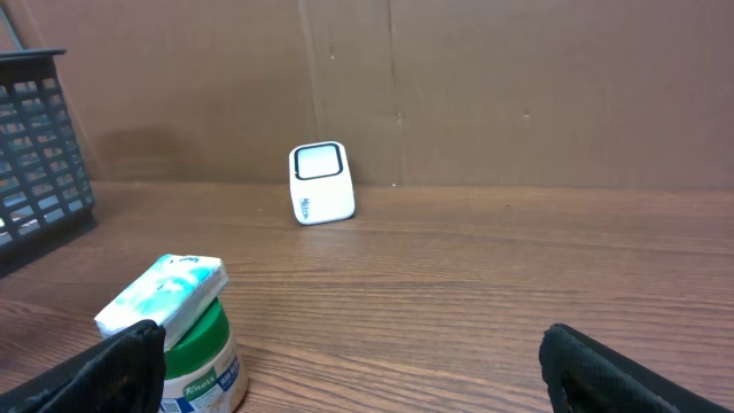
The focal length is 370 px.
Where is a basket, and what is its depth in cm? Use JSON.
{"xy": [40, 126], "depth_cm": 53.0}
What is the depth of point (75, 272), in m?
0.51
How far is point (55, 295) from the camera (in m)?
0.46
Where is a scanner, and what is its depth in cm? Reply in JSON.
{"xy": [321, 197], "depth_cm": 53.6}
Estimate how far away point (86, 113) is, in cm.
83.8
